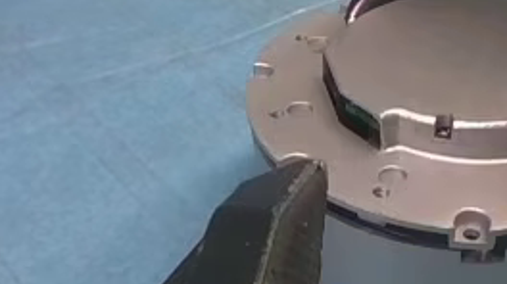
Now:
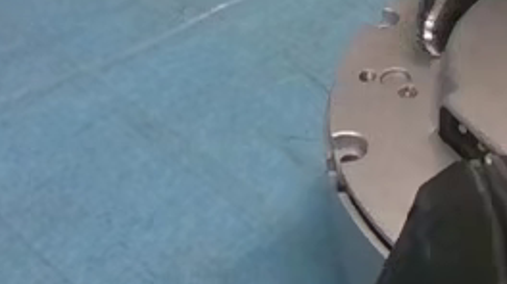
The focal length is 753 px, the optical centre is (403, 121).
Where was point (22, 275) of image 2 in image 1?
[139, 185]
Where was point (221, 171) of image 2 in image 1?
hidden
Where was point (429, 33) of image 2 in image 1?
moved
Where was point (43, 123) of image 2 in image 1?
[159, 84]
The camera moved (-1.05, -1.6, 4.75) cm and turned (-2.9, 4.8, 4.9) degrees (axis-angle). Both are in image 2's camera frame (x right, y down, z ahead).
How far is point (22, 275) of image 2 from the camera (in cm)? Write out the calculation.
Same point in image 1: (139, 185)
Lens distortion: too large to triangulate
Estimated depth ~ 14.2 cm
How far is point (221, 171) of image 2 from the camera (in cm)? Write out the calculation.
Same point in image 1: hidden, so can't triangulate
Estimated depth ~ 16.2 cm
